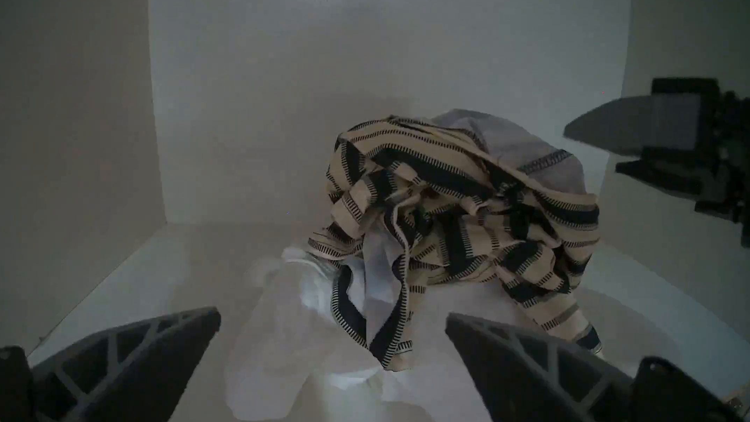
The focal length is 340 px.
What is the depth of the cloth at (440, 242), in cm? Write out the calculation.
Real size ≈ 21.8 cm
Opposite edges: (308, 243), (597, 241)
Size in pixels = √((597 − 308)² + (243 − 241)²) = 289 px
Depth = focal length × real size / size in pixels = 340 × 21.8 / 289 = 25.6 cm
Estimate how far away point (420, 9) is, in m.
0.579
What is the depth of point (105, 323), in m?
0.380
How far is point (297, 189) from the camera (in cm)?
68.5
